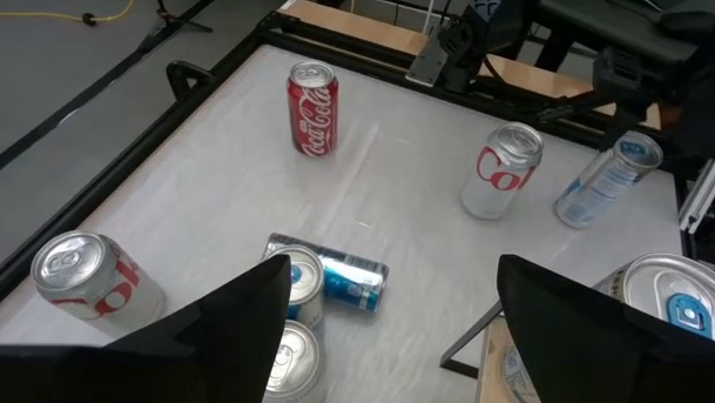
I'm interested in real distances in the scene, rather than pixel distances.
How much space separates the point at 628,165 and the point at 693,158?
24.9 centimetres

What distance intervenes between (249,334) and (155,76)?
7.213 feet

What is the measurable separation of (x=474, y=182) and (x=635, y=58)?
20.0cm

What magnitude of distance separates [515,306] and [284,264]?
6.0 cm

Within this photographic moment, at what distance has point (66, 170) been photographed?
5.083 feet

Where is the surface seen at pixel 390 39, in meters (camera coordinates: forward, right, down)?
(0.727, 0.063, -0.310)

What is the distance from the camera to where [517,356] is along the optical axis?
0.237m

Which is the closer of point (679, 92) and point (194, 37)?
point (679, 92)

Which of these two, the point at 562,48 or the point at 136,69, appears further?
the point at 136,69

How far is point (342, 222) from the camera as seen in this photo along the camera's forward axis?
0.488m

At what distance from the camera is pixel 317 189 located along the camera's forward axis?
0.515 meters

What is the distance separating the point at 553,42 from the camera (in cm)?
127.2

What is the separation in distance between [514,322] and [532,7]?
2.833ft

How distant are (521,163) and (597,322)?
37.6 centimetres

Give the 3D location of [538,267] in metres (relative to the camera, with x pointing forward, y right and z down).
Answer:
(0.095, 0.045, 0.016)

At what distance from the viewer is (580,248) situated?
1.609 feet

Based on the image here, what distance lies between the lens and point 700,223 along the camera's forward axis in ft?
1.718

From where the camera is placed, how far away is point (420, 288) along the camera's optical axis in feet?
1.456

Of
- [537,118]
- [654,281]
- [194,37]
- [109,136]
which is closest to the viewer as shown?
[654,281]

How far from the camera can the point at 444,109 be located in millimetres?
623

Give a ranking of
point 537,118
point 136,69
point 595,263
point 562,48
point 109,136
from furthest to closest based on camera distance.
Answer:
point 136,69
point 109,136
point 562,48
point 537,118
point 595,263

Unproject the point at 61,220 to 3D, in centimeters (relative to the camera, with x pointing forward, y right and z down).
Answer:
(44.3, -35.0, 2.2)

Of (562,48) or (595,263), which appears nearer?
(595,263)
